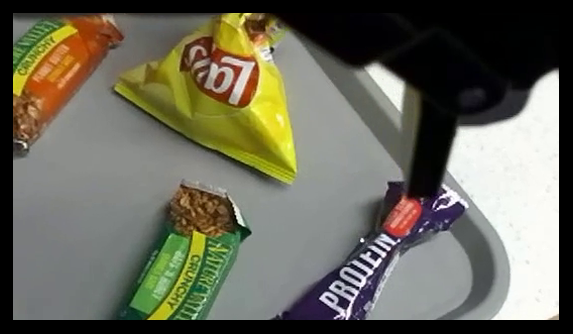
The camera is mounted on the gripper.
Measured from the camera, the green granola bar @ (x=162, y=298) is 15.5 in away.
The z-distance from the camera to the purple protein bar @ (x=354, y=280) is 16.5 in.
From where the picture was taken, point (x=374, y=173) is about 20.2 in away.
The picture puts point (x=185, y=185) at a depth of 17.8 in.
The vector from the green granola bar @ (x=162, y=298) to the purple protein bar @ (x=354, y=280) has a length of 4.3 in.
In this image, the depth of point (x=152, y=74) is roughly 19.1 in.
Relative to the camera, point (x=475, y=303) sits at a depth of 17.6 in.
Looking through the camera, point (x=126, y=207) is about 17.8 in away.
